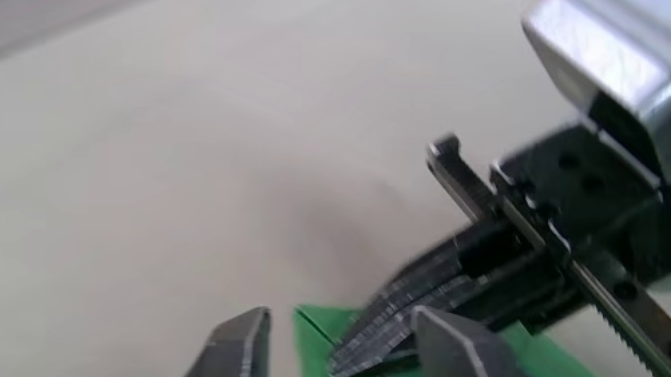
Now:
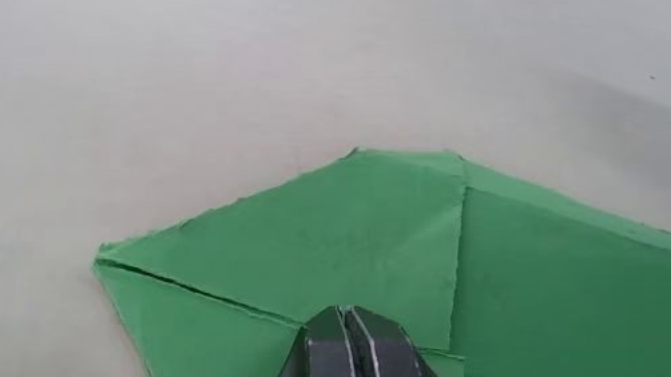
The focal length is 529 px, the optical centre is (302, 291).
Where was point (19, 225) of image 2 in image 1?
[199, 302]
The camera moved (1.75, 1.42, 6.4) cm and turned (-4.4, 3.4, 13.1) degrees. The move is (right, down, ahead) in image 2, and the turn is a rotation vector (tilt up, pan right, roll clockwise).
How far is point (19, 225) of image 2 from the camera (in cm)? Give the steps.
In image 1: (199, 302)
Lens distortion: small
Without the rotation = (199, 302) rotated by (4.4, -3.4, -13.1) degrees = (167, 289)
Parallax in x = 167 − 19 = 148 px
Pixels from centre = 167 − 302 = -135 px
Depth = (focal length × move right − pixels from centre × move ahead) / parallax = (529 × 1.75 − (-135) × 6.4) / 148 = (925.75 − (-864)) / 148 = 1789.75 / 148 = 12.1 cm
